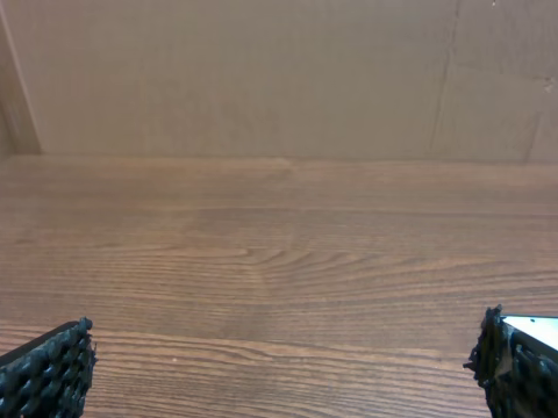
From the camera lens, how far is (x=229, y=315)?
0.33 m

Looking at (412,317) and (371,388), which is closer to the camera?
(371,388)

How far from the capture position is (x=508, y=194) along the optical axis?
0.50 meters

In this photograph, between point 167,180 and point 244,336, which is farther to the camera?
point 167,180

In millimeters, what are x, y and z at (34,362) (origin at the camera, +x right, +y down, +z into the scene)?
(-47, 29, 71)

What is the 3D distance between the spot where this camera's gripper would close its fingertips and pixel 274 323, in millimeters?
230

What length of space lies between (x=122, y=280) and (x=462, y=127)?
513 millimetres

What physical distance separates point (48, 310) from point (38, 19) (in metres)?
0.45

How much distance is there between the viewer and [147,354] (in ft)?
0.96

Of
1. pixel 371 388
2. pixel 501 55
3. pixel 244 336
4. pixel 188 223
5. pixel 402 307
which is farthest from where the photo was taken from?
pixel 501 55

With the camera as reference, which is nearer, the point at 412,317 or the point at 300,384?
the point at 300,384

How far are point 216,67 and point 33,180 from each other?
0.33m

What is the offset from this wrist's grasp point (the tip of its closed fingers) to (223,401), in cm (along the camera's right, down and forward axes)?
(-3.6, 9.8, 16.3)

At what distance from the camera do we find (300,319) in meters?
0.32

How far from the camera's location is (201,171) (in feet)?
1.91

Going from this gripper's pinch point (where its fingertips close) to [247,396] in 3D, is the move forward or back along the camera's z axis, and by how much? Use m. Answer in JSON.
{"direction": "forward", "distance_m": 0.166}

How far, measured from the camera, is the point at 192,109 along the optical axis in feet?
1.95

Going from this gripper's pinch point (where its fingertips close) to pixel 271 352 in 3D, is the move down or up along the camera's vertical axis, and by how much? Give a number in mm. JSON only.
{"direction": "down", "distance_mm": 77}

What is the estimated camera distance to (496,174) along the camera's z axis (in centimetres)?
54.8

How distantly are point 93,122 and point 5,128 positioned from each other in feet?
0.56

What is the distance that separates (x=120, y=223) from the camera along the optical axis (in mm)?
459

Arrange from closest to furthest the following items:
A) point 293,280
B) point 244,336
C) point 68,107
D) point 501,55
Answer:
point 244,336, point 293,280, point 501,55, point 68,107

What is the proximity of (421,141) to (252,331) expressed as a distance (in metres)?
0.42

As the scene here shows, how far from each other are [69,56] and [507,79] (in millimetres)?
647

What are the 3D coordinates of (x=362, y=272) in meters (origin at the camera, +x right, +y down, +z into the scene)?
(0.081, 0.062, 0.371)

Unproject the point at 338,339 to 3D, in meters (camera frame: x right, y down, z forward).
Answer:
(0.047, 0.104, 0.301)

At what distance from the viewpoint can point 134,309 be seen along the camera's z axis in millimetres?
334
